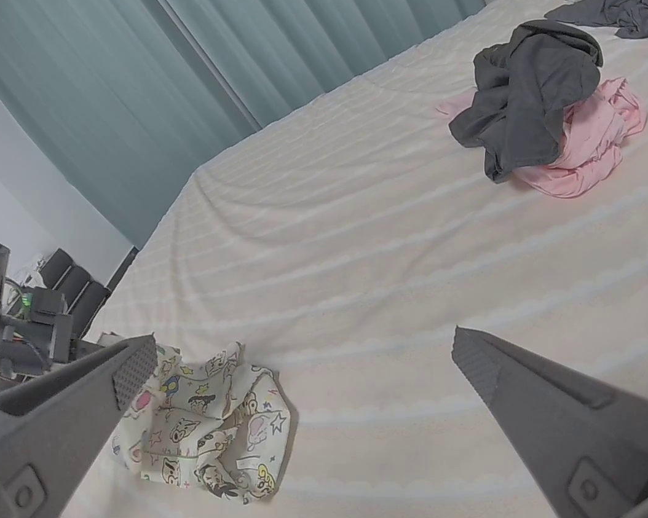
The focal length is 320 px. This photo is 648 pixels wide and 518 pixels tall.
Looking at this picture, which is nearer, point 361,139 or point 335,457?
point 335,457

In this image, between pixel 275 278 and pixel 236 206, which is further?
pixel 236 206

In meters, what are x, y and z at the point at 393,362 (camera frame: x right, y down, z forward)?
(0.077, 0.117, 0.358)

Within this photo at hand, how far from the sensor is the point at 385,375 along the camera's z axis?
1.156 feet

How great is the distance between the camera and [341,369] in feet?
1.265

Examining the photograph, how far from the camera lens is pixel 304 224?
636 mm

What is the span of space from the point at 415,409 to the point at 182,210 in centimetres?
113.2

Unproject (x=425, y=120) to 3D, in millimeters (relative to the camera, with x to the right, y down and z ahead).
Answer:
(227, -292, 638)

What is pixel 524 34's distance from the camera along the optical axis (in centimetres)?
35.7

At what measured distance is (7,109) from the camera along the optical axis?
1526mm

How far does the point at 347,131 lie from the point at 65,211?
2.326 metres

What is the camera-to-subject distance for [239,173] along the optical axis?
1.093 meters

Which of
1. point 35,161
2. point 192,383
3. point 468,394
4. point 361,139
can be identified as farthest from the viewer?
point 35,161

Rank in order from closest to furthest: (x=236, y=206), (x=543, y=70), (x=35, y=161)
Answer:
(x=543, y=70)
(x=236, y=206)
(x=35, y=161)

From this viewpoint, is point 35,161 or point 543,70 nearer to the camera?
point 543,70

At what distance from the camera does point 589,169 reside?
0.319 meters

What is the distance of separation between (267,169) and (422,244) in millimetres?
655

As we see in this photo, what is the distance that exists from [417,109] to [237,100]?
1.184 m

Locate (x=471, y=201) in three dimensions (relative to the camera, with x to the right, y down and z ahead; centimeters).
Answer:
(21.4, -7.4, 43.4)

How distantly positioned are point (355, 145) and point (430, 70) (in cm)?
34.0

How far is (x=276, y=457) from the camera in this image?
326mm

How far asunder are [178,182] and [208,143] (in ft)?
1.363

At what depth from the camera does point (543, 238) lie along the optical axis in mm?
336
